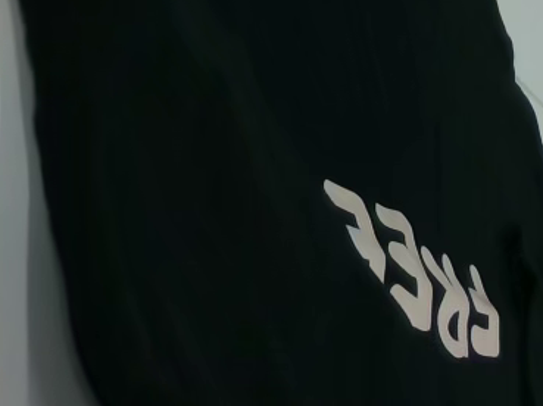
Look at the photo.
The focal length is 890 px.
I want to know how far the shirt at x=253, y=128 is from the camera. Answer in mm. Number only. 292
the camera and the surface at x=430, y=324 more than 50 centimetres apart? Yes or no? No
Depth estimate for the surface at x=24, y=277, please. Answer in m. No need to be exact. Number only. 0.21
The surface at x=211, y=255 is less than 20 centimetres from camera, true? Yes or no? No
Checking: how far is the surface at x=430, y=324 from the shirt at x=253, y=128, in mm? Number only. 140
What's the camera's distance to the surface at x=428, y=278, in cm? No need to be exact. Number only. 40
